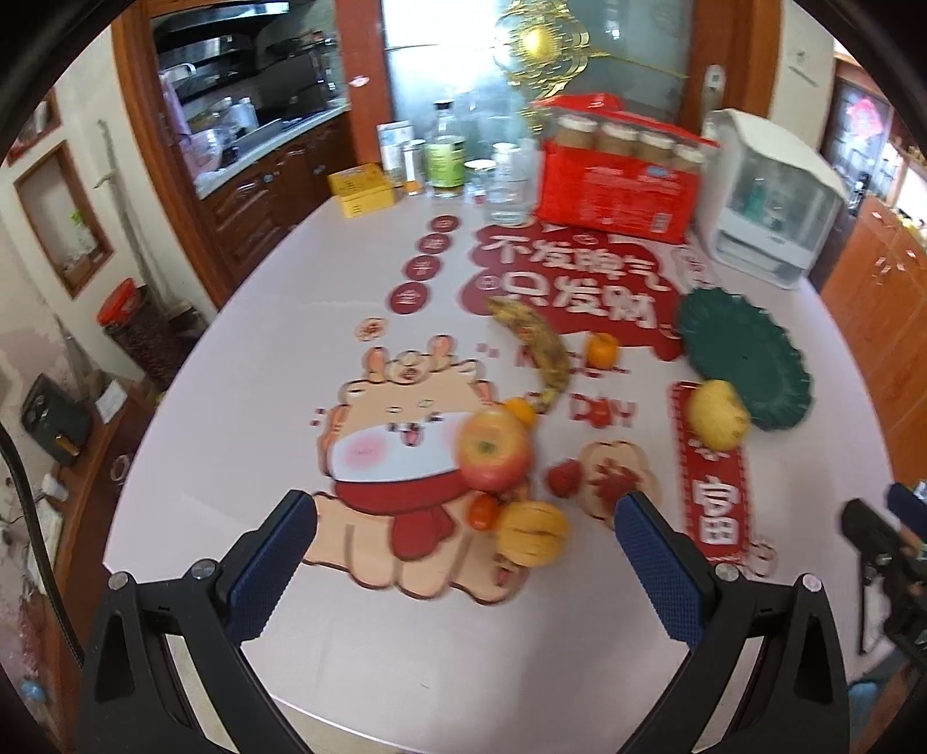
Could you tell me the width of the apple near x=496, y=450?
2.4 inches
